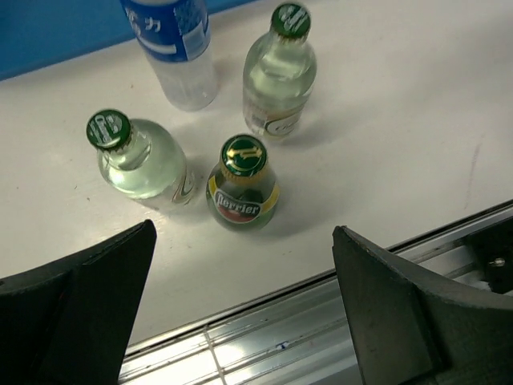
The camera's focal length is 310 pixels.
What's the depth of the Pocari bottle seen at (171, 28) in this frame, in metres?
That's 0.237m.
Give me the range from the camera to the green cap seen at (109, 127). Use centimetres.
19.1cm.
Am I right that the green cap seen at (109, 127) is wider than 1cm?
Yes.
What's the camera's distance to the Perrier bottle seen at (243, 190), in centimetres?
Roughly 20.5cm from the viewpoint.
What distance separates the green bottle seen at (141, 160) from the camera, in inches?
8.6in from the camera.
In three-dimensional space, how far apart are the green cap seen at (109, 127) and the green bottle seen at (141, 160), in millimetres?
Straight line: 34mm.
